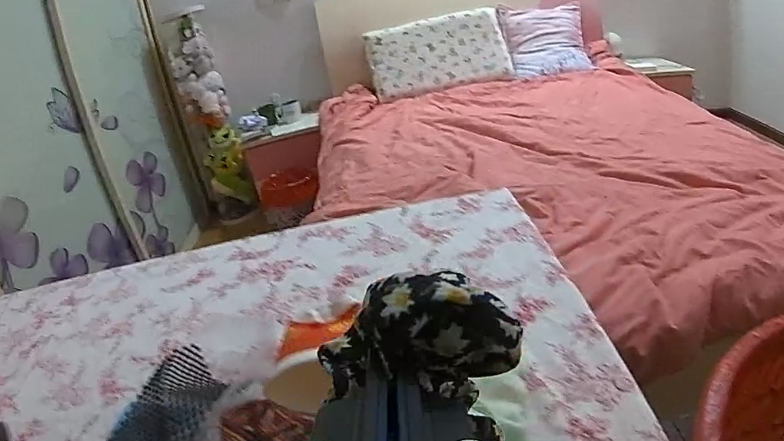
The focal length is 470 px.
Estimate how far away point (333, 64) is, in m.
2.24
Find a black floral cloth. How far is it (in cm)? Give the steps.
Pixel: (443, 331)
Edges: (347, 332), (521, 340)
Span in pixels = √((521 − 347)² + (340 − 332)²) = 174 px
Real span ≈ 4.6 cm
Distance from the camera = focal length × real span / span in pixels = 470 × 4.6 / 174 = 12.4 cm
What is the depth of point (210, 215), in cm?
258.0
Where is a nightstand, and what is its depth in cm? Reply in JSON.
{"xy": [669, 74], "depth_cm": 207.6}
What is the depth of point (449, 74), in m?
2.09
